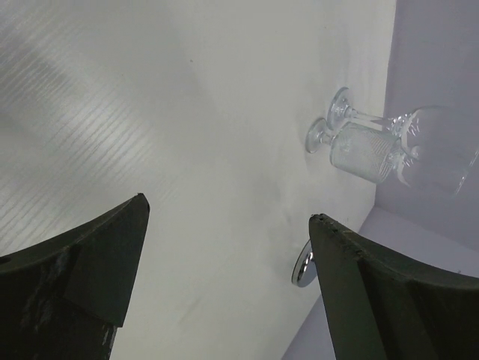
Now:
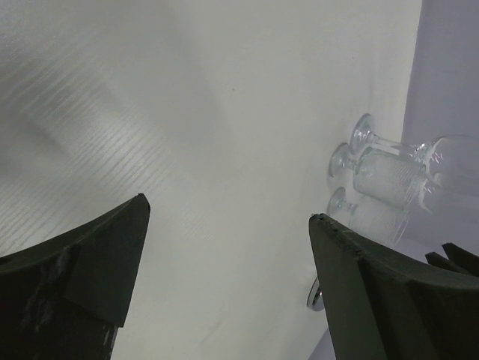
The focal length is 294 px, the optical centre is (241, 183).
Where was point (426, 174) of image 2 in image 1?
[403, 147]
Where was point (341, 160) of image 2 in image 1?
[318, 136]
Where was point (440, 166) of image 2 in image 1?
[417, 139]
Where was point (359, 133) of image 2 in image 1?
[337, 108]
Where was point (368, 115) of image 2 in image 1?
[346, 89]
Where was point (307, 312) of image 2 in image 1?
[291, 288]
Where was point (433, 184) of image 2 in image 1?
[411, 158]
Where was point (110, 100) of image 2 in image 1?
[47, 69]
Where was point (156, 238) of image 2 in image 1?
hidden
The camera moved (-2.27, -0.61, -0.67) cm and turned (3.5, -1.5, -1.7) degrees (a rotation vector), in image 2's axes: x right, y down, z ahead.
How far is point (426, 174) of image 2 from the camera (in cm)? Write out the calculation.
In image 1: (403, 147)
Lens distortion: small
Corrected for the turn = (403, 147) rotated by (-3.5, 1.5, 1.7) degrees = (413, 170)
Disparity in x = 413 - 426 = -13 px
Pixels from centre = 413 - 241 = 172 px
Depth = (focal length * move right - pixels from centre * move ahead) / disparity = (294 * (-2.27) - 172 * (-0.67)) / (-13) = (-667.38 - (-115.24)) / (-13) = -552.14 / (-13) = 42.5 cm
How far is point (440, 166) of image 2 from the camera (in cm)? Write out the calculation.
In image 1: (417, 139)
Lens distortion: small
Corrected for the turn = (417, 139) rotated by (-3.5, 1.5, 1.7) degrees = (427, 162)
Disparity in x = 427 - 440 = -13 px
Pixels from centre = 427 - 241 = 186 px
Depth = (focal length * move right - pixels from centre * move ahead) / disparity = (294 * (-2.27) - 186 * (-0.67)) / (-13) = (-667.38 - (-124.62)) / (-13) = -542.76 / (-13) = 41.8 cm
